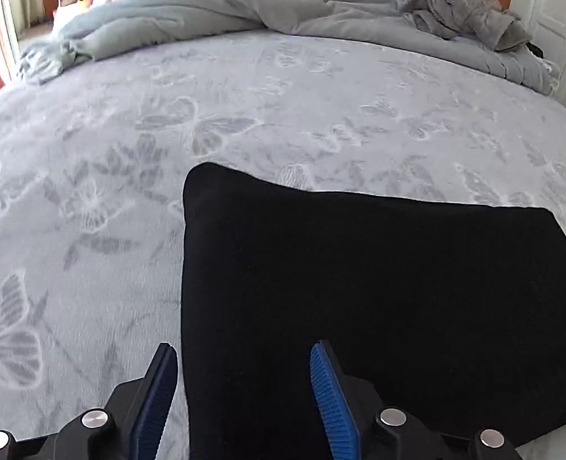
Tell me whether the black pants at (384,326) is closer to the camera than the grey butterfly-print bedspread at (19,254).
Yep.
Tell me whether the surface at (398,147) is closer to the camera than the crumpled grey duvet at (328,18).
Yep.
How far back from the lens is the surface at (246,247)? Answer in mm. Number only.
203
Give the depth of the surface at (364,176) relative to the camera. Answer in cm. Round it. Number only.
35
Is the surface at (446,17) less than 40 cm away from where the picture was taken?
Nope.
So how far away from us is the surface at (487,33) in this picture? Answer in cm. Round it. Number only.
85
